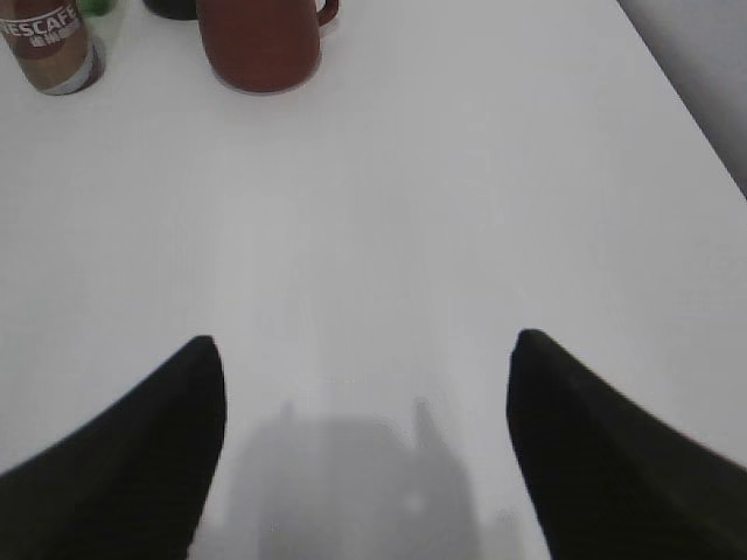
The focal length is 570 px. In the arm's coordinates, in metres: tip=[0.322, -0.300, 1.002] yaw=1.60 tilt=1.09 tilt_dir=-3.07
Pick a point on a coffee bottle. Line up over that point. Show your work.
Coffee bottle: at (51, 47)
Spot straight below the gripper: (391, 536)
Error right in the image: about -0.185 m
Error up in the image: about 0.250 m
Image right, in the arm's axes = (cos(yaw), sin(yaw)) = (cos(1.60), sin(1.60)) = (-0.029, 1.000)
Image up, in the arm's axes = (-sin(yaw), cos(yaw)) = (-1.000, -0.029)
Move = error right * image right + error up * image up = -0.185 * (-0.029, 1.000) + 0.250 * (-1.000, -0.029) = (-0.245, -0.192) m
Target = tip + move = (0.322, -0.300) + (-0.245, -0.192) = (0.077, -0.492) m
Length of the move = sqrt((-0.245)^2 + (-0.192)^2) = 0.311 m
Lined up before the move (within 0.02 m)? 0.311 >= 0.02, so no
